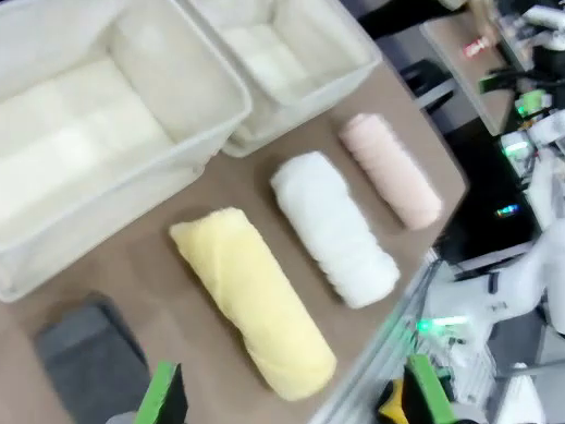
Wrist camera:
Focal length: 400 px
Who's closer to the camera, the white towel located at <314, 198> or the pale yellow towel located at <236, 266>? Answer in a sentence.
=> Between the white towel located at <314, 198> and the pale yellow towel located at <236, 266>, the lens is nearest to the pale yellow towel.
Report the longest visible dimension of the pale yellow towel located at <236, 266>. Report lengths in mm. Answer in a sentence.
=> Judging from the image, the pale yellow towel located at <236, 266> is about 211mm long.
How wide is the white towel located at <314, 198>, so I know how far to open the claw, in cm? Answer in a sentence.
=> From the image, the width of the white towel located at <314, 198> is estimated at 8.1cm.
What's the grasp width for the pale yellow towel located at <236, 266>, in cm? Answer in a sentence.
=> To fit around the pale yellow towel located at <236, 266>, the fingers should spread 7.2cm.
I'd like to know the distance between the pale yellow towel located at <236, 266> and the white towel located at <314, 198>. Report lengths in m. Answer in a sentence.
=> Going straight from the pale yellow towel located at <236, 266> to the white towel located at <314, 198> covers 0.145m.
